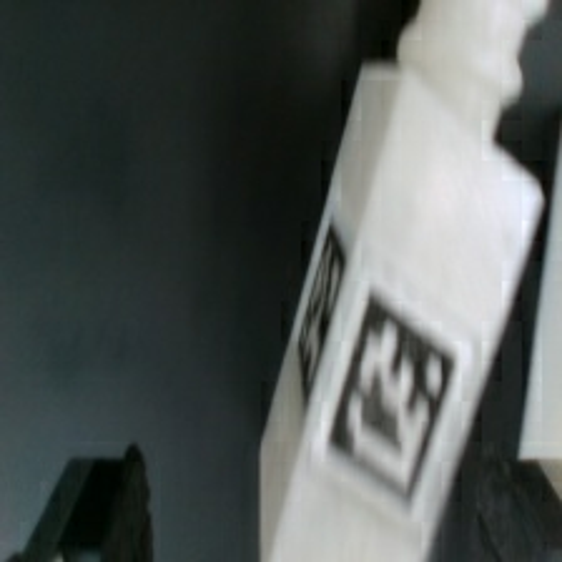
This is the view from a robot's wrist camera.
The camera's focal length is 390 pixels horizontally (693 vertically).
**Question:** gripper aperture needed for the black-and-white square tag at column 397, row 377 in m? Answer in a sentence.
**Answer:** To grasp the black-and-white square tag at column 397, row 377, the gripper must open about 0.019 metres.

**Question:** Can you tell how far the black-and-white square tag at column 397, row 377 is from the camera in m? Answer in a sentence.
**Answer:** The black-and-white square tag at column 397, row 377 lies at roughly 0.080 metres from the camera.

